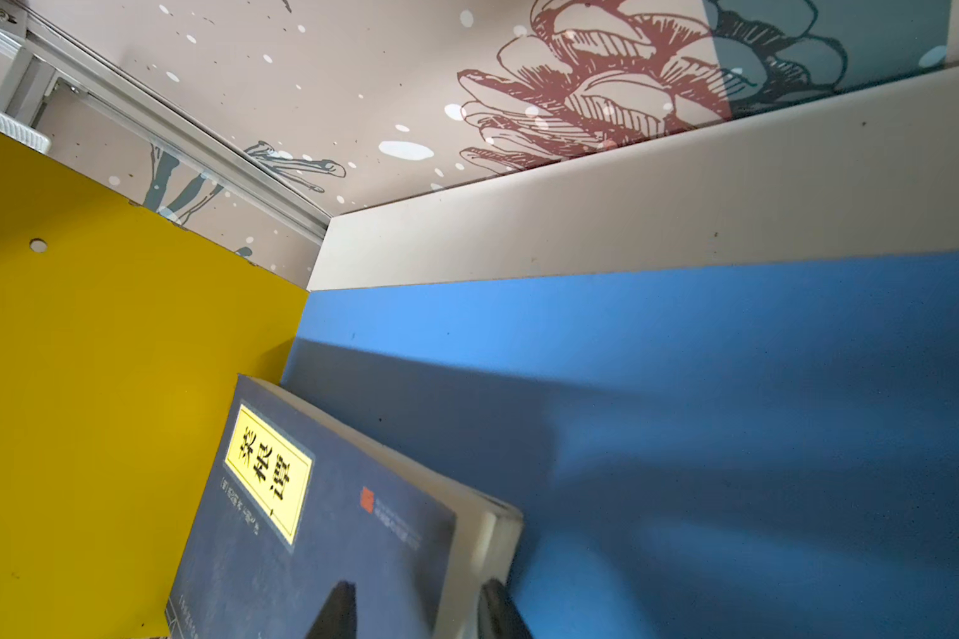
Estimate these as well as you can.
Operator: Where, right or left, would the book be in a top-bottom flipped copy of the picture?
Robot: left
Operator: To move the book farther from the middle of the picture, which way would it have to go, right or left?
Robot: left
